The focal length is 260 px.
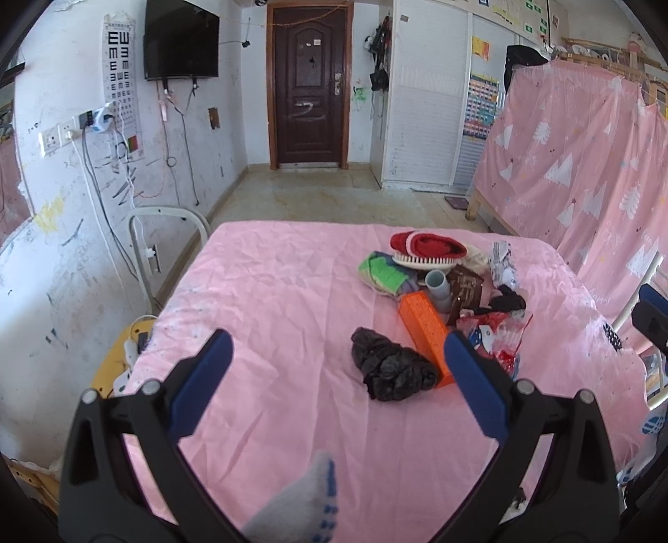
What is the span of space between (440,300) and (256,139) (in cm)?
290.9

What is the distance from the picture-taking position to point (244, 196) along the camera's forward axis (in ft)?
7.255

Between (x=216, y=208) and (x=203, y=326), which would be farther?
(x=216, y=208)

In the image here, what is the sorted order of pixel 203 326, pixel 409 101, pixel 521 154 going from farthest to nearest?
pixel 409 101
pixel 521 154
pixel 203 326

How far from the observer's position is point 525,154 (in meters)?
1.272

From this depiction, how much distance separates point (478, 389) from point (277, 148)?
3020 mm

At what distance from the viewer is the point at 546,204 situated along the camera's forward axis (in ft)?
3.742

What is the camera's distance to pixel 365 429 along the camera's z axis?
6.06 inches

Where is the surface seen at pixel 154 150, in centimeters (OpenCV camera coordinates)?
(-94.7, -58.5, 98.7)

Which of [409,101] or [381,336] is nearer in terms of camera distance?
[381,336]

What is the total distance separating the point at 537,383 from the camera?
0.166 m

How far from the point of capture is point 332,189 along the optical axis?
7.825 ft

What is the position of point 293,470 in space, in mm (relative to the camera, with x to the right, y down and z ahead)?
(-29, 136, 126)

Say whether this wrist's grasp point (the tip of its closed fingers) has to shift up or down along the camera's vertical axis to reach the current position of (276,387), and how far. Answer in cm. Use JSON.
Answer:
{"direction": "down", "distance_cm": 6.0}

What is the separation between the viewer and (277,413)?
0.523ft

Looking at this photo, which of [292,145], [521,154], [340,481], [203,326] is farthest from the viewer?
[292,145]

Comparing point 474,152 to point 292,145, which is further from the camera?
point 292,145

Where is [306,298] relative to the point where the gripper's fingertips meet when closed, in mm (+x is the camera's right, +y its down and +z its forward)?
(-31, 0, 125)

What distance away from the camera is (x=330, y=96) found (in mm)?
2369

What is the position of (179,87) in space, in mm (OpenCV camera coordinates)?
(-952, -1063, 1050)

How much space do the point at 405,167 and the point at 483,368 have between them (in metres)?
2.526

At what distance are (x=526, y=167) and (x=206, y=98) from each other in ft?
7.590

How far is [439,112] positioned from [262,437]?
8.393ft

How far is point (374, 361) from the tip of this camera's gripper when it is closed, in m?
0.056

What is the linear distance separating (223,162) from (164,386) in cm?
237.1

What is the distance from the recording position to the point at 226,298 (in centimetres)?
25.0

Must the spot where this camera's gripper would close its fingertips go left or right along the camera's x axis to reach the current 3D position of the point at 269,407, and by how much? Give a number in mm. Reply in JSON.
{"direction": "left", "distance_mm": 50}
